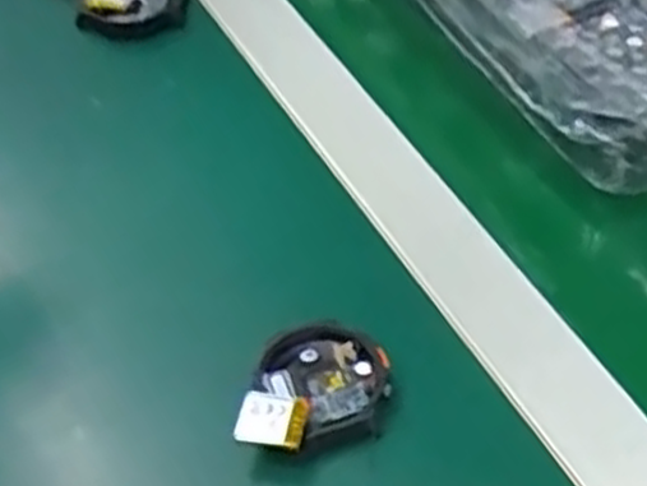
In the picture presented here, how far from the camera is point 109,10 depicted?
1.891 feet

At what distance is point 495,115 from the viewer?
0.578 metres

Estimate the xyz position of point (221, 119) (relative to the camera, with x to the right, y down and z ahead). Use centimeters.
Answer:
(-6.4, -7.7, 65.7)

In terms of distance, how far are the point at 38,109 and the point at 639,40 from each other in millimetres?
343

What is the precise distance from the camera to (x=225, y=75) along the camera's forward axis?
623 millimetres

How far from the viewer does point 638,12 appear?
1.504 feet

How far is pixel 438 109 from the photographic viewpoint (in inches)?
24.63

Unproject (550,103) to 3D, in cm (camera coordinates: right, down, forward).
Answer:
(9.9, -6.0, 44.0)

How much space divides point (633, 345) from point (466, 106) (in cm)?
17.3

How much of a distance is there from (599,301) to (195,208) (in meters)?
0.306

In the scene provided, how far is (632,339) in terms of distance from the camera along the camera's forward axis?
529mm

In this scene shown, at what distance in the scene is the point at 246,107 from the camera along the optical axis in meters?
0.650

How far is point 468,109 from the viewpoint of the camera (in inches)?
23.59

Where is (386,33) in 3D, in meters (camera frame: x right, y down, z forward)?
(0.042, -0.137, 0.679)

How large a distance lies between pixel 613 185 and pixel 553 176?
0.217 feet

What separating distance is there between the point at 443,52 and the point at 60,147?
9.41 inches

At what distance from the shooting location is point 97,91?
24.30 inches
